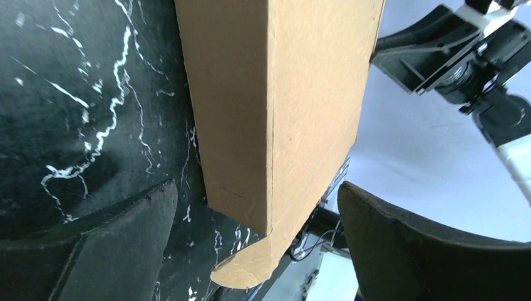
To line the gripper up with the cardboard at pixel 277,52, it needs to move 11 mm to the right.
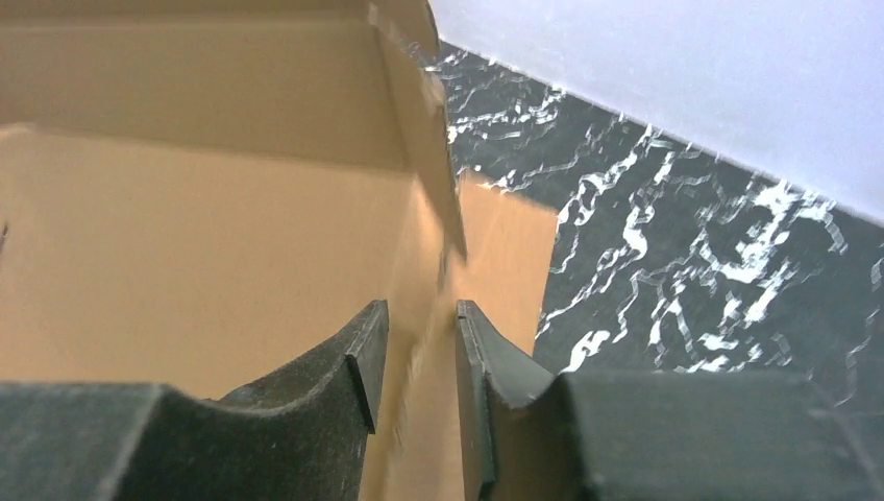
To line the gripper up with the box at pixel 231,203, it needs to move 88 mm to the left.
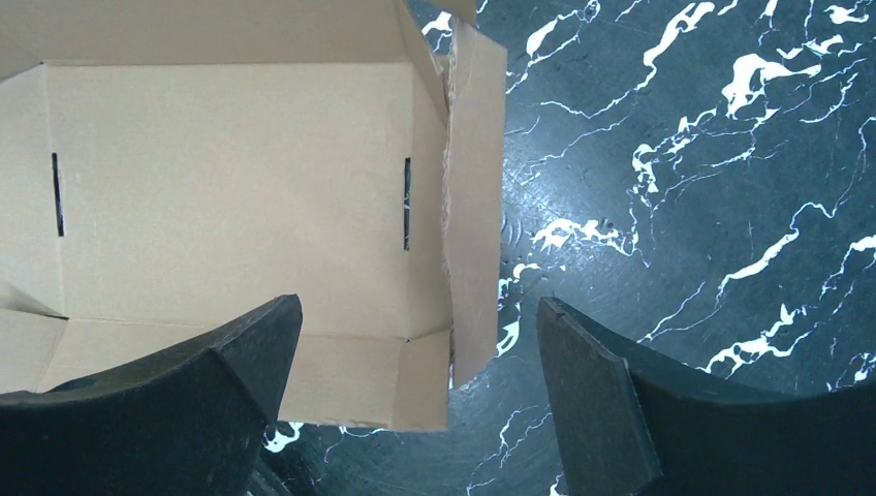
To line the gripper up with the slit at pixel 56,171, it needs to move 272 mm to the left.
